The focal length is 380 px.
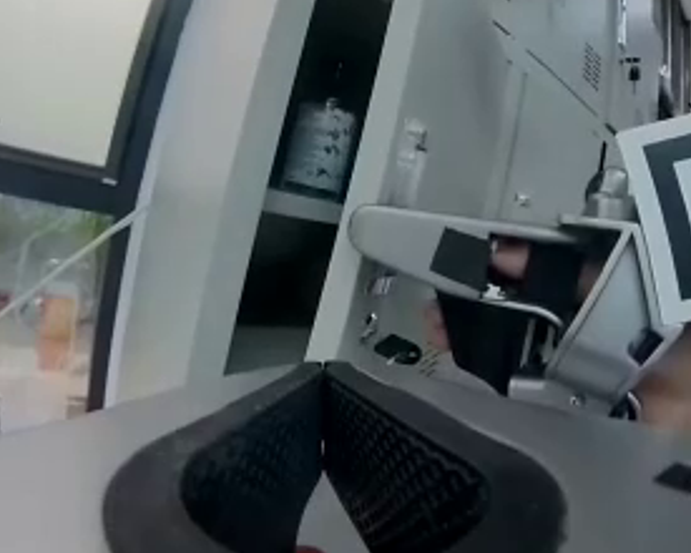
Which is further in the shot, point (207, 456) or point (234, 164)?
point (234, 164)

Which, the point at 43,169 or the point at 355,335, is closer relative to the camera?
the point at 355,335

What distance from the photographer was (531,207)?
1.545ft

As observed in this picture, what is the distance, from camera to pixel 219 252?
257 millimetres

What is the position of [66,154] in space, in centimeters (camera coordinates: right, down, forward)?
(-63.3, -24.5, 69.7)

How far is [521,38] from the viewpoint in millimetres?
376

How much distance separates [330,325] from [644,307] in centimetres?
15.0

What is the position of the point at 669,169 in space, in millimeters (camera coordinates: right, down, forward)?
(105, -28, 99)

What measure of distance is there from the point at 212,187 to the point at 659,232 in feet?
0.875

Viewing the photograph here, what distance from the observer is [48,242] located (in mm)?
755

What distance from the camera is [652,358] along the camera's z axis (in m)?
0.106

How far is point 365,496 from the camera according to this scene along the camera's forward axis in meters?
0.096

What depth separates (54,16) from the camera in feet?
1.857

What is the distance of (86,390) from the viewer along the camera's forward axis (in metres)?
0.908

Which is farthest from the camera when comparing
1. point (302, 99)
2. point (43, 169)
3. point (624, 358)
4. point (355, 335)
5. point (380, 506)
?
point (43, 169)

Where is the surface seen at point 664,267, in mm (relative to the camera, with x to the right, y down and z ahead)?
(98, 3, 101)

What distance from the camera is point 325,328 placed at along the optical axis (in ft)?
0.711

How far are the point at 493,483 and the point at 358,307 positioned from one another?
6.17 inches

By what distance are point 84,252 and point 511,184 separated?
66.1cm

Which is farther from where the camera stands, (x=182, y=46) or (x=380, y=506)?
(x=182, y=46)

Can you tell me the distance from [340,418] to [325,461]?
0.020m

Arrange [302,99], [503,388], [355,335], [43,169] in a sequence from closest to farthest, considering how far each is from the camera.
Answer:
[503,388] → [355,335] → [302,99] → [43,169]

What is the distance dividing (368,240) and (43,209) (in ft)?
2.940
